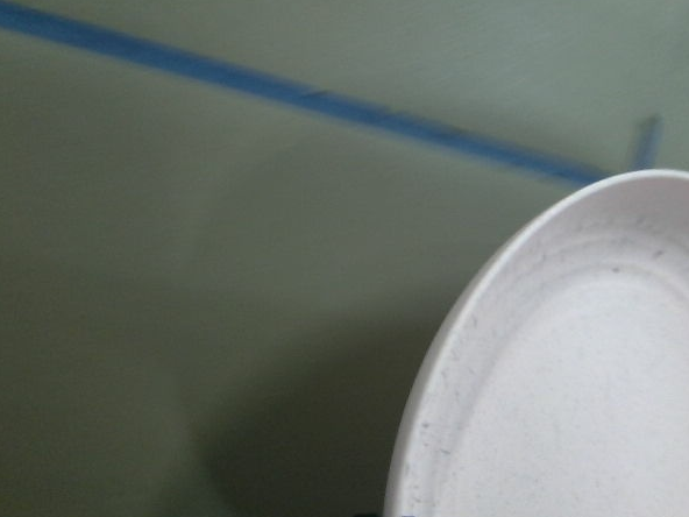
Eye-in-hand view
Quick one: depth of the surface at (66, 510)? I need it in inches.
That's 7.5 inches.

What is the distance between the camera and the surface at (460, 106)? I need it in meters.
About 0.238 meters.

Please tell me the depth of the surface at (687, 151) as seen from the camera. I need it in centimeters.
It's 27.2 centimeters away.

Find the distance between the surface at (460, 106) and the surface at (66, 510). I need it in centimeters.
It comes to 22.0 centimeters.

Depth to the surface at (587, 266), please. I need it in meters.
It's roughly 0.200 meters from the lens.

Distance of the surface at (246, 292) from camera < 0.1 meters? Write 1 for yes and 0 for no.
0

